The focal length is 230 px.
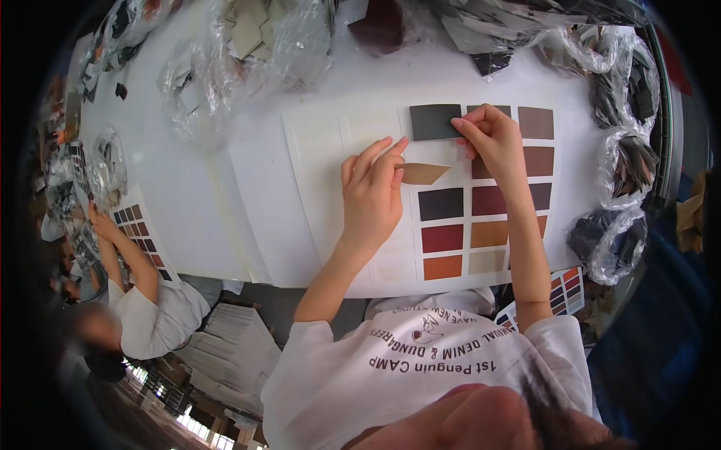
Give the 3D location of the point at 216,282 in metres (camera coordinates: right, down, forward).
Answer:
(-0.660, 0.246, 0.804)

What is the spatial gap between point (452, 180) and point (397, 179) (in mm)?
106

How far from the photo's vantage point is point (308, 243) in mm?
393

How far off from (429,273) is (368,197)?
21.4 centimetres

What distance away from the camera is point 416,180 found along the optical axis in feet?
0.877

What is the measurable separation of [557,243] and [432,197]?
0.264 meters

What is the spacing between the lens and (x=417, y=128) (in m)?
0.279

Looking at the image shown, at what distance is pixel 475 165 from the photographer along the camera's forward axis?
298 mm

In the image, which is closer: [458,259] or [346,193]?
[346,193]

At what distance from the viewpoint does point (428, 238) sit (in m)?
0.362

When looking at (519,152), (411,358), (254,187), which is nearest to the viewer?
(519,152)

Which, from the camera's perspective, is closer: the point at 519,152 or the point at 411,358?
the point at 519,152

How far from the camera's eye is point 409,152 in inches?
11.81

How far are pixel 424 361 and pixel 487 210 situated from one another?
0.781 feet

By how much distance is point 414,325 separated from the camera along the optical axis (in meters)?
0.292

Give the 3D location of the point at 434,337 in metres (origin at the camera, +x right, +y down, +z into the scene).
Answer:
(0.086, 0.152, 0.277)

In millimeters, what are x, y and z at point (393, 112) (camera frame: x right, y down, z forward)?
(31, -152, 282)

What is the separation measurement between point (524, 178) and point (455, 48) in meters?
0.193

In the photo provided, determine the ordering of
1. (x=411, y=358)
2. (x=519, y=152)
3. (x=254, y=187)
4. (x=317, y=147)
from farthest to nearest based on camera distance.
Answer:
1. (x=254, y=187)
2. (x=317, y=147)
3. (x=411, y=358)
4. (x=519, y=152)

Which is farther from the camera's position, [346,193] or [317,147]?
[317,147]

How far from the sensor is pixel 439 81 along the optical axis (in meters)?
0.254

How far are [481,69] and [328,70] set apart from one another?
0.685ft

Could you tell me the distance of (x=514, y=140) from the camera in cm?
21.5
